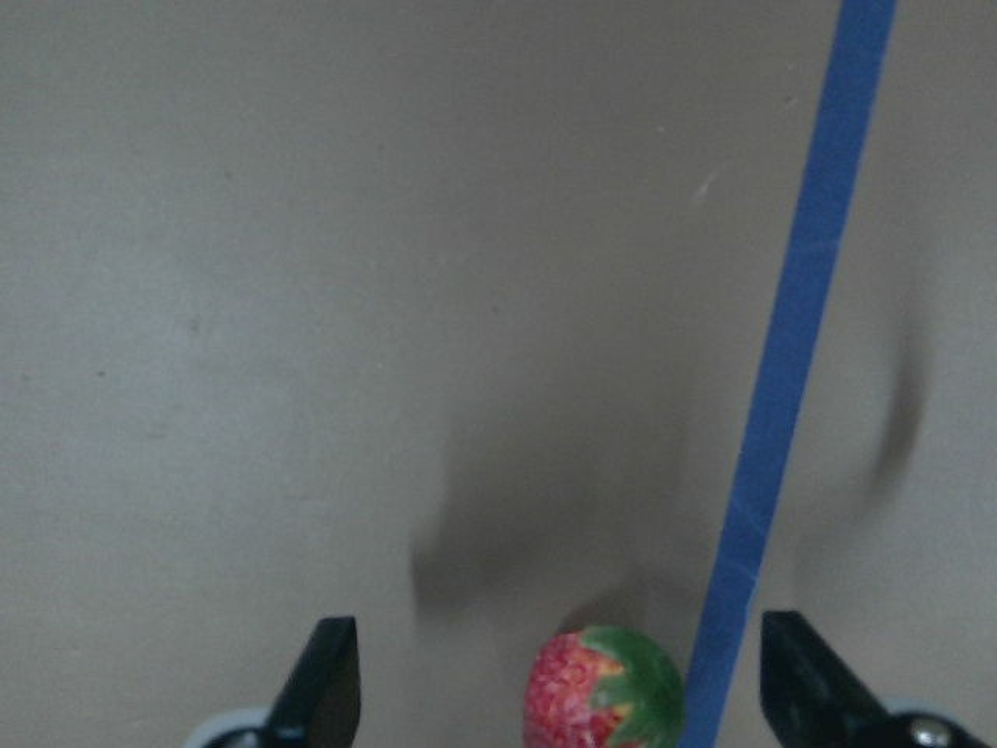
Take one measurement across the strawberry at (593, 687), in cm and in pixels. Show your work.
True size ≈ 3.2 cm
Edge pixels: (528, 687), (681, 687)
Apparent size = 681 - 528 = 153 px
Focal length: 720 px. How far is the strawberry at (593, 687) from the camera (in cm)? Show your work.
Distance from the camera = focal length · true size / apparent size = 720 · 3.2 / 153 = 15.1 cm
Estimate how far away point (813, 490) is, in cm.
15.2
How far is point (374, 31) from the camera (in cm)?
13.6
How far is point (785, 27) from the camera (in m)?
0.132
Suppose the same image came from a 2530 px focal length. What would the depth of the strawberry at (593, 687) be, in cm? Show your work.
Distance from the camera = focal length · true size / apparent size = 2530 · 3.2 / 153 = 52.9 cm
